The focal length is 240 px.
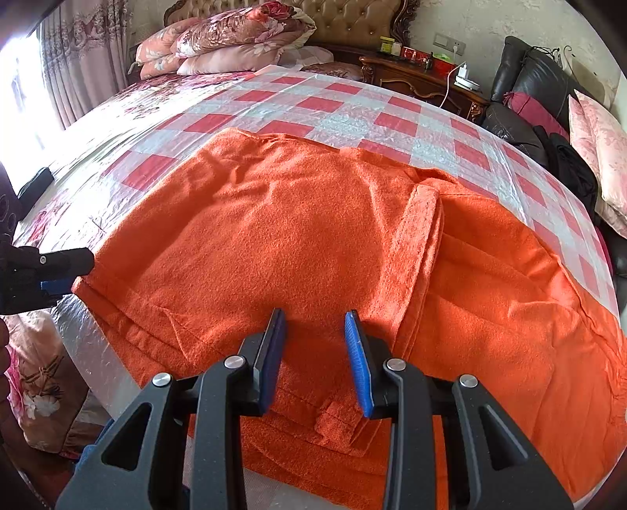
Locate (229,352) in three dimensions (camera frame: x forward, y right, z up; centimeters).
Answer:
(10.8, -4.2, -4.5)

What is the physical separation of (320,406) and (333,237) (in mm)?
96

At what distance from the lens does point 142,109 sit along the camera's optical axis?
0.661m

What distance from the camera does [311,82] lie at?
370mm

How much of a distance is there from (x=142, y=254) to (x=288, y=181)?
0.392 feet

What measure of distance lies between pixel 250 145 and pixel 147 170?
131 millimetres

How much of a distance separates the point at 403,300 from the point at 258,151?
168 mm

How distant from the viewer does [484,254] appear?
14.6cm

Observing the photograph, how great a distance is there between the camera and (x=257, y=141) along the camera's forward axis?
199mm

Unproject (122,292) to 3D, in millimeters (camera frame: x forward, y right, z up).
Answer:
(122, -128, -22)

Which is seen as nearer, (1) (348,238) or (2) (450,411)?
(2) (450,411)

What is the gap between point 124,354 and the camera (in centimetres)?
10.5

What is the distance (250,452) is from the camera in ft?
0.272

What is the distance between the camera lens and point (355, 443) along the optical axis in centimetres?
8.7

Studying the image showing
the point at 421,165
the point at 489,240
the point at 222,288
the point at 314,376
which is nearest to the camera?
the point at 314,376

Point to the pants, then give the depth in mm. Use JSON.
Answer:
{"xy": [298, 243], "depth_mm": 143}

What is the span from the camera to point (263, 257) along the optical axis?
137mm

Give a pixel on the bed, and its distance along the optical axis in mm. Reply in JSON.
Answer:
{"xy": [352, 117], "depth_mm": 277}

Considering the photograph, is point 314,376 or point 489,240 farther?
point 489,240
